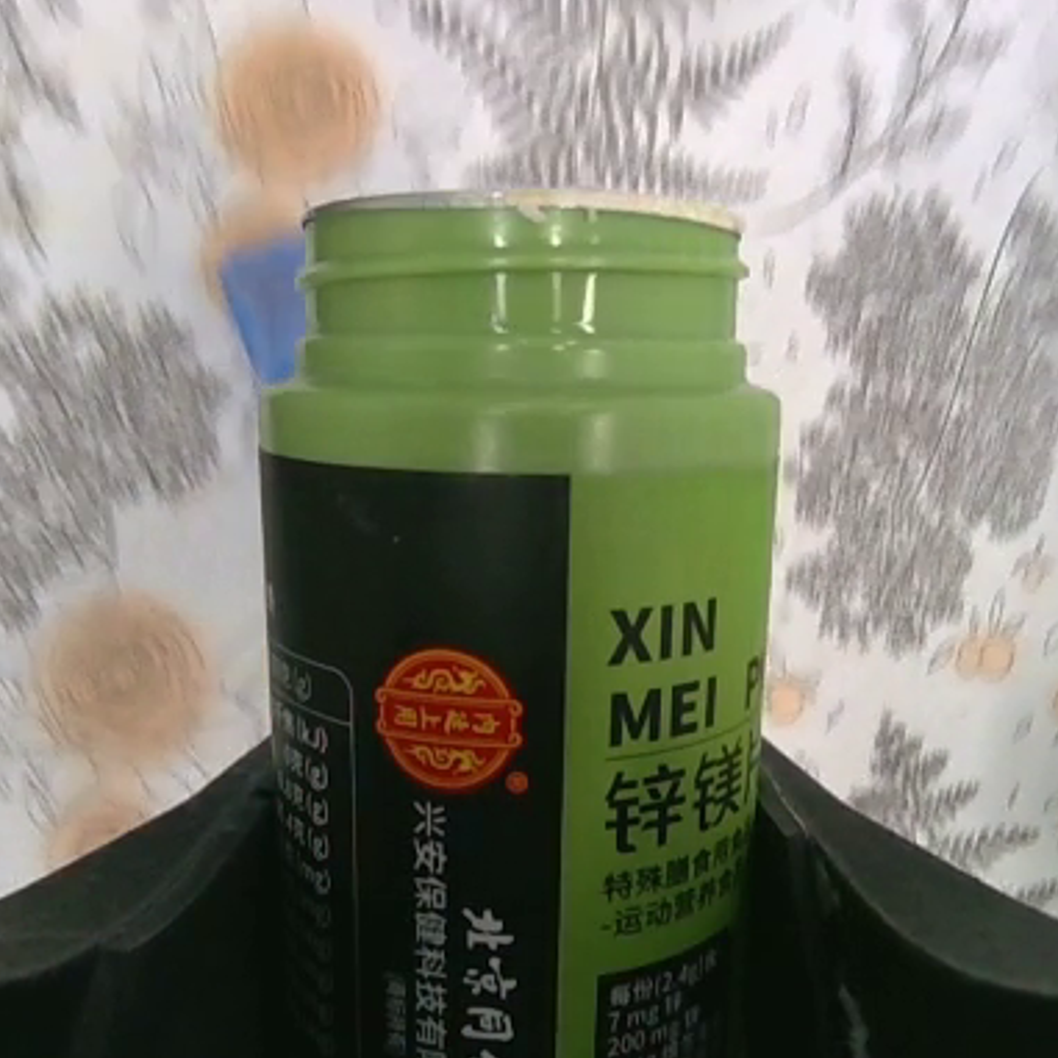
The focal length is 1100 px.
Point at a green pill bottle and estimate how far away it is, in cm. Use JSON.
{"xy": [523, 442], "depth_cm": 8.2}
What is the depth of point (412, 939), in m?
0.092
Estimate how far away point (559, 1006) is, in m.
0.092
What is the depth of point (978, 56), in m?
0.291
